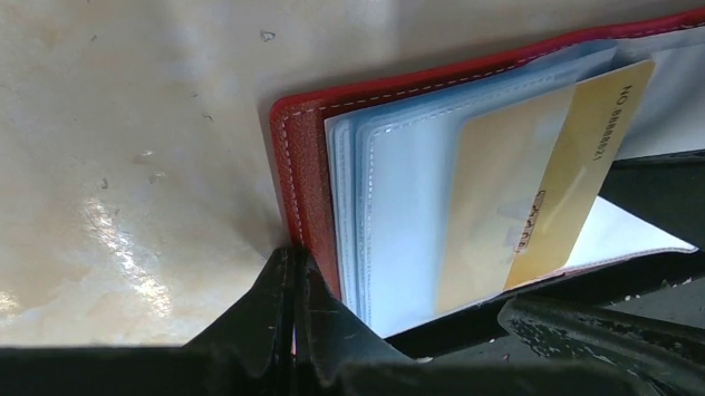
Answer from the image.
**Question:** In this wrist photo, which way must the yellow-orange credit card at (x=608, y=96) be shifted sideways to sit at the horizontal centre?
**Answer:** left

**Question:** In the wrist camera image, does the yellow-orange credit card need to be moved right or left to be at the red card holder at (x=302, y=110)?
**Answer:** left

